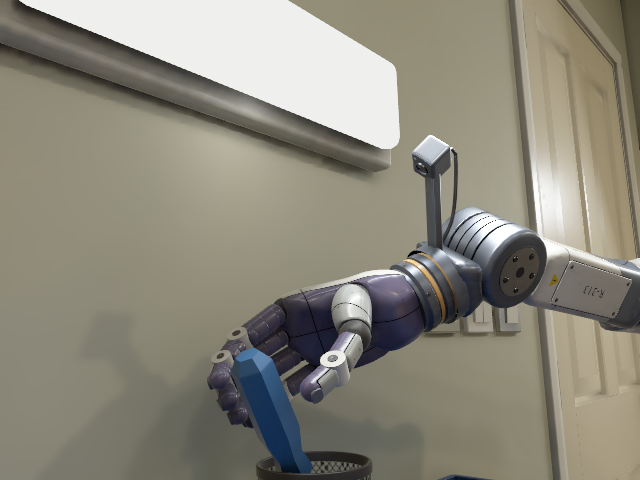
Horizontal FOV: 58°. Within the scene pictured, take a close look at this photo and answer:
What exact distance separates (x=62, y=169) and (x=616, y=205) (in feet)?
5.413

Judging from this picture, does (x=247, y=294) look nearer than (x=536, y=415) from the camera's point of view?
Yes

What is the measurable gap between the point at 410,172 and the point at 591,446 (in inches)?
31.67

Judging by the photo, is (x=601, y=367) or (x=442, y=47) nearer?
(x=442, y=47)

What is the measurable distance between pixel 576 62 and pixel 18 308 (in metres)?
1.545

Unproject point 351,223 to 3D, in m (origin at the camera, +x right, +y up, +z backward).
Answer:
(0.037, 0.020, -0.690)

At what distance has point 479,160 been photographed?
3.245 feet

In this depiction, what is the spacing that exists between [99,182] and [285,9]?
247 millimetres

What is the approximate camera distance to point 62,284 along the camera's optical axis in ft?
1.371

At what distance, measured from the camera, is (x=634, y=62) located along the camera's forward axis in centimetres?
203.6

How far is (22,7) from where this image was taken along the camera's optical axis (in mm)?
393

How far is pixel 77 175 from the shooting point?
43.8cm

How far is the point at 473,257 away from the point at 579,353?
3.068 ft

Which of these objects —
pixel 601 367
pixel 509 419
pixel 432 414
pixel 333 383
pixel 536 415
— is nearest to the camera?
pixel 333 383

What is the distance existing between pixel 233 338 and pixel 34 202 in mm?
170

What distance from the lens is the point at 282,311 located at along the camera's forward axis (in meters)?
0.448

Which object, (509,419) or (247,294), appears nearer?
(247,294)

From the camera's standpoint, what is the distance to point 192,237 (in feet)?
1.676

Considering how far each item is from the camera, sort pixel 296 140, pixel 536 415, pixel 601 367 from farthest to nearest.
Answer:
pixel 601 367 → pixel 536 415 → pixel 296 140

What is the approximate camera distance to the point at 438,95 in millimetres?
907

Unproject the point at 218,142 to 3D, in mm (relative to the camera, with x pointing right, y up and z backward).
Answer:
(-96, 92, -549)

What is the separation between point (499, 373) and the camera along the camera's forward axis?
3.066 ft

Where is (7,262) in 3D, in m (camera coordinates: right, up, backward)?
(-0.210, -0.015, -0.392)
